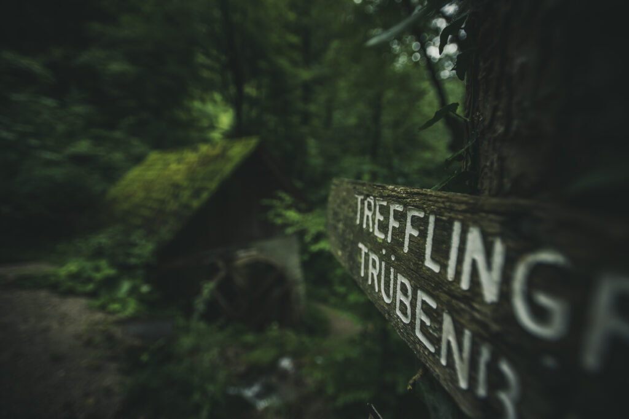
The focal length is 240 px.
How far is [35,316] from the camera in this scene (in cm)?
367

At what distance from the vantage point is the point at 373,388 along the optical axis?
2.74 meters

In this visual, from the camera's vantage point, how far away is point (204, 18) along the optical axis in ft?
21.5

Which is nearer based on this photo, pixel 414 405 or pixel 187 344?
pixel 414 405

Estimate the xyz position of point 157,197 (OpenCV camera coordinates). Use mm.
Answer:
(-3624, -277, 5625)

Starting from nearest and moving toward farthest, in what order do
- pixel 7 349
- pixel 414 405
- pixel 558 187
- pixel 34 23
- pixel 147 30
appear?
1. pixel 558 187
2. pixel 414 405
3. pixel 7 349
4. pixel 147 30
5. pixel 34 23

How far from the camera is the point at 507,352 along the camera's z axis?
0.41 meters

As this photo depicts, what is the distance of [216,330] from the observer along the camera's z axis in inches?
202

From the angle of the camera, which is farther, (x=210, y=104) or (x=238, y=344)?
(x=210, y=104)

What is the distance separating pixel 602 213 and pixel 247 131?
8965 mm

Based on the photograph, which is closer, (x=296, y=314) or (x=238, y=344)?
(x=238, y=344)

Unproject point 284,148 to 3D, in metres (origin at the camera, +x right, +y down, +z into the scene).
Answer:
(-1.12, -2.28, 9.18)

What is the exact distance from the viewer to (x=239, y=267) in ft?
18.8

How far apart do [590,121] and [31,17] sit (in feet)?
43.3

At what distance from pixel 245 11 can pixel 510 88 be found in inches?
325

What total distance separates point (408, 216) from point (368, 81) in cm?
426

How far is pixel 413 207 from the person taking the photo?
704 mm

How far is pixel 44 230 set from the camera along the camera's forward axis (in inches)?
274

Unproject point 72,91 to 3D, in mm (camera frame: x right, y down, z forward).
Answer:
(-7364, -3584, 7422)

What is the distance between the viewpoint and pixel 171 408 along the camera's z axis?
2.86 m

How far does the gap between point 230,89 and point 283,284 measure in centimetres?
634

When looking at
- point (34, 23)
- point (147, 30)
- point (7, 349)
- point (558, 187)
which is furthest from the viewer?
point (34, 23)

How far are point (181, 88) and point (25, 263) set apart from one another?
653 centimetres
